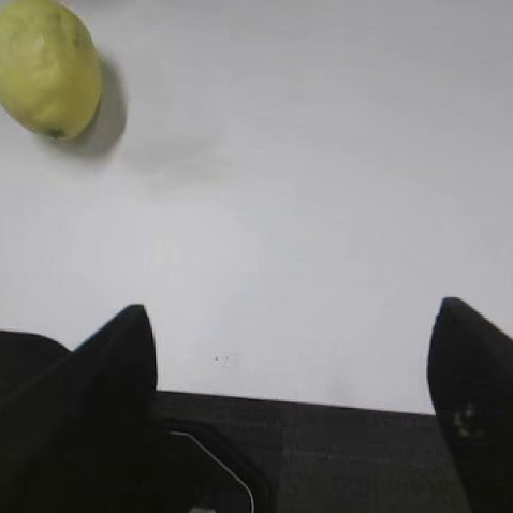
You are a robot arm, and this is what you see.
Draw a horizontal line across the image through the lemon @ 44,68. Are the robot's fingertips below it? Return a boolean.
True.
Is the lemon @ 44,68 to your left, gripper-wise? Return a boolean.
True
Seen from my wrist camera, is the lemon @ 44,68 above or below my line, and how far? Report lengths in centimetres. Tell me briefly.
Approximately 3 cm up.
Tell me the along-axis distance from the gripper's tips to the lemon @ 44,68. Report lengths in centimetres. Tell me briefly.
I'd say 23 cm.
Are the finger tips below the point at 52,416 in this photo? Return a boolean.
False.
